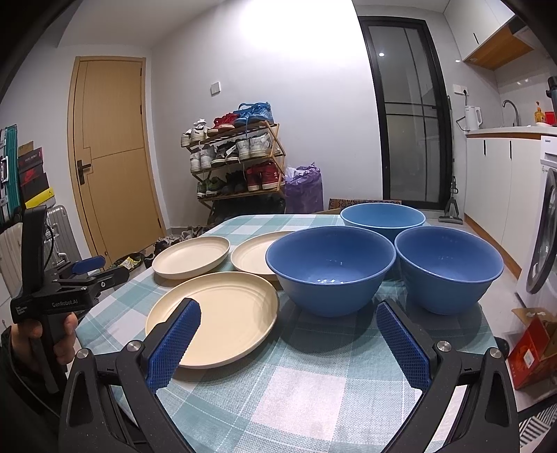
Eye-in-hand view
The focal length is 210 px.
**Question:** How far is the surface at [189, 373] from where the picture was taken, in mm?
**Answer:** The surface at [189, 373] sits about 196 millimeters away.

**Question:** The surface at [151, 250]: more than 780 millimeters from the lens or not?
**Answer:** Yep.

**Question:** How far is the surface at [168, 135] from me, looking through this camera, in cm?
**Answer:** Roughly 170.7 centimeters from the viewpoint.

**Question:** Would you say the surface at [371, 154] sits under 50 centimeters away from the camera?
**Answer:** Nope.

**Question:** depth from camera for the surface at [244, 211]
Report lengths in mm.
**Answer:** It's roughly 1490 millimeters from the lens.

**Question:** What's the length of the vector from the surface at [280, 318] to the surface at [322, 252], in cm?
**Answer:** approx 12.9 centimeters

